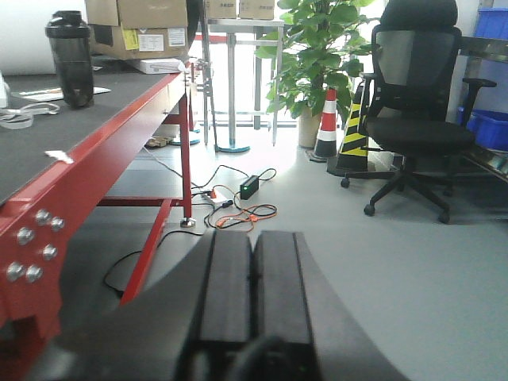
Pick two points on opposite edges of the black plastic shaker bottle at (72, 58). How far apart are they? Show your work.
True size ~ 7.8 cm
Edge pixels: (54, 64), (90, 54)
Size in pixels = sqrt((90 - 54)**2 + (64 - 54)**2) = 37 px
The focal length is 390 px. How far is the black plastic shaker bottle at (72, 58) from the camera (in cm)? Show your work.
Distance = focal length * true size / size in pixels = 390 * 7.8 / 37 = 82.2 cm
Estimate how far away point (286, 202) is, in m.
2.38
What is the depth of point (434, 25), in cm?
236.1
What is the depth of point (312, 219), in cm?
219.3
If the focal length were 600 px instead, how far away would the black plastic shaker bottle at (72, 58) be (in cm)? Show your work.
Distance = focal length * true size / size in pixels = 600 * 7.8 / 37 = 126.5 cm
